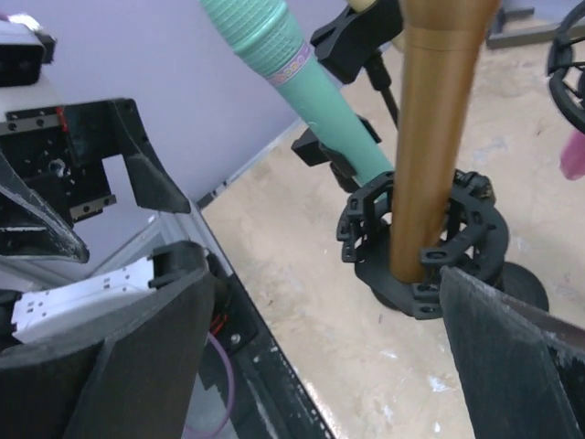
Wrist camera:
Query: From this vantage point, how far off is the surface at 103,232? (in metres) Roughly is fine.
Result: 0.84 m from the camera.
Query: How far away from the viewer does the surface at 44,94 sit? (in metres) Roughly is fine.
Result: It's 0.33 m away.
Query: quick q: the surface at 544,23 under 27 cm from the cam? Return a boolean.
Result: False
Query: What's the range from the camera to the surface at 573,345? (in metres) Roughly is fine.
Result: Estimated at 0.07 m.
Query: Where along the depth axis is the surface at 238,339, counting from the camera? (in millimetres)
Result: Close to 622 mm.
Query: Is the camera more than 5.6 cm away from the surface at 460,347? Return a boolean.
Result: True
